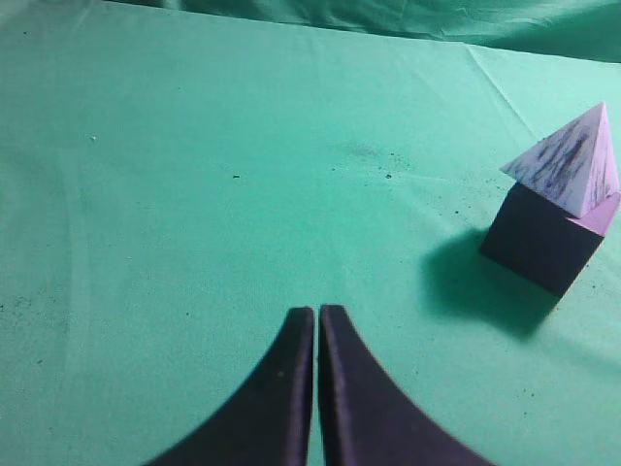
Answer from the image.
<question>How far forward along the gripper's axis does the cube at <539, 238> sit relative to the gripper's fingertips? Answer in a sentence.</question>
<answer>The remaining forward travel before the fingers are even with the cube at <539, 238> is 18.6 cm.</answer>
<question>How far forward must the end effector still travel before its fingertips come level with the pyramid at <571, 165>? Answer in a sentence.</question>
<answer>Depth-wise, along the approach, the pyramid at <571, 165> lies in front of the fingers by 19.1 cm.</answer>
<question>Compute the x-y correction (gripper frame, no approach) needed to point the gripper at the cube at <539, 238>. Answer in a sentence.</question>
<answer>To line the gripper up with the cube at <539, 238> in its own frame, it should move 14.5 cm to the right and 5.2 cm down.</answer>
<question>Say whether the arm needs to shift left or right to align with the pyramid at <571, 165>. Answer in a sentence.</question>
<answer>Relative to my fingers, the pyramid at <571, 165> is on my right.</answer>
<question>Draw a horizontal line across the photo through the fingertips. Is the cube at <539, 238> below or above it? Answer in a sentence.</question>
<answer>The cube at <539, 238> appears above the fingertips in the photo.</answer>
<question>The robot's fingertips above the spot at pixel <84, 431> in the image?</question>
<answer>Yes.</answer>
